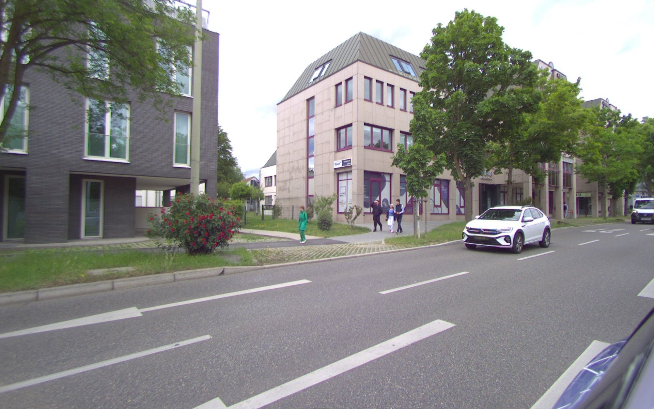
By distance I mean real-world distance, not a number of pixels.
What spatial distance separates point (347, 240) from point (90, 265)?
10.0 metres

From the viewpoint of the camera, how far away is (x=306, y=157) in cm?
2899

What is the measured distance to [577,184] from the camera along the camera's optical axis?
3819 cm

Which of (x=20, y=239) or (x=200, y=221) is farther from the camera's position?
(x=20, y=239)

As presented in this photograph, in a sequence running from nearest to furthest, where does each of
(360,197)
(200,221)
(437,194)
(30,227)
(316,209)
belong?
1. (200,221)
2. (30,227)
3. (316,209)
4. (360,197)
5. (437,194)

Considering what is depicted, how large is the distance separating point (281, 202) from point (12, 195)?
19267mm

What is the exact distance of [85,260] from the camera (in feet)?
24.5

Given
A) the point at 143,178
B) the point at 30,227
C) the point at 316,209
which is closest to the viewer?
the point at 30,227

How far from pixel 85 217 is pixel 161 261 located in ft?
37.7

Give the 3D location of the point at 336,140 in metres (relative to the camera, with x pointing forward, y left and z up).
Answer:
(25.76, -1.01, 4.37)

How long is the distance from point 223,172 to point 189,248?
52.4m

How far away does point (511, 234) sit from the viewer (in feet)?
35.2

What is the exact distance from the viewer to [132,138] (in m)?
15.4

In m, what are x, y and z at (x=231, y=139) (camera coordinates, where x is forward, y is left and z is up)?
(59.04, 16.00, 10.18)

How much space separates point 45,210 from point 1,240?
7.74ft

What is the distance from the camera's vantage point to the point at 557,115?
2355 centimetres

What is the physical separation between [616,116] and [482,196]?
22286 mm

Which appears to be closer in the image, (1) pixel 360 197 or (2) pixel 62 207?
(2) pixel 62 207

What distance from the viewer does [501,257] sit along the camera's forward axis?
31.7ft

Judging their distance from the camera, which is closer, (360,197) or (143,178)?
(143,178)

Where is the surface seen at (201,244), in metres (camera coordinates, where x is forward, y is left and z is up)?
(8.31, 2.97, -1.04)

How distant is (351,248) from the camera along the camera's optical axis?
36.5ft

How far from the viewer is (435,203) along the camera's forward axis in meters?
29.0
